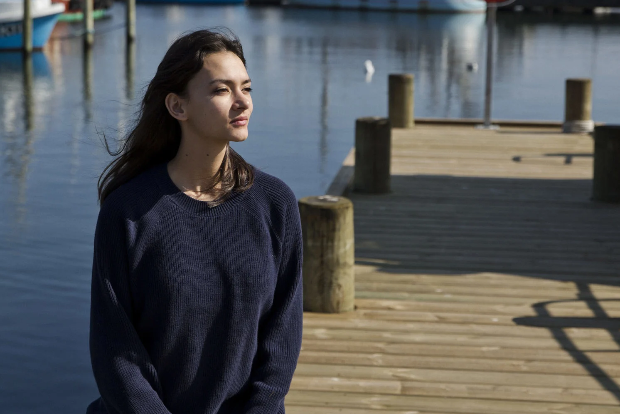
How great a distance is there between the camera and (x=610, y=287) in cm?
659

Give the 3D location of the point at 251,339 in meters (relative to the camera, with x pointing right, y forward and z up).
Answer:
(-0.14, 2.63, -0.32)

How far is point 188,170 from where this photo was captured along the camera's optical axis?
269 cm

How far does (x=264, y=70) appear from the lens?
32495 mm

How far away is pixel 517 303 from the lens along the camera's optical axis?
20.7 feet

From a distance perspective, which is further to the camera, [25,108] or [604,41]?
[604,41]

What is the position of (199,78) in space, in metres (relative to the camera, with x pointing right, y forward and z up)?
(-0.27, 2.64, 0.31)

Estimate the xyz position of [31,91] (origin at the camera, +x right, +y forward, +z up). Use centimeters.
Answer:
(-675, 2618, 279)

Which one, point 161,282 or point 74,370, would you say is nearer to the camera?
point 161,282

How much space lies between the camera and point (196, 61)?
2.62 m

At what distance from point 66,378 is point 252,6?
216 ft

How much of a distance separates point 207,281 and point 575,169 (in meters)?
8.44

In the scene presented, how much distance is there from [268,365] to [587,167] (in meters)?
8.46

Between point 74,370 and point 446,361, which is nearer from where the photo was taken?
point 446,361

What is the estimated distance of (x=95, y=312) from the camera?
8.45ft

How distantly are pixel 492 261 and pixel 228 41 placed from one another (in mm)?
4804

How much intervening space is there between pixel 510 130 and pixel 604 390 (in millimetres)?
8199

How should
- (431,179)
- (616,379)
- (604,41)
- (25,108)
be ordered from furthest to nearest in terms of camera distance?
(604,41) > (25,108) > (431,179) > (616,379)

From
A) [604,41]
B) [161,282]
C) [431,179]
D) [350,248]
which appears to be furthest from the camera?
[604,41]

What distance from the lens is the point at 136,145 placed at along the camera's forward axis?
2.74 meters

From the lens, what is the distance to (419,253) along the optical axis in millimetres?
7377

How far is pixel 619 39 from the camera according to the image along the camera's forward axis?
46.8 metres

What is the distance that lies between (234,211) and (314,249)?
3273 mm
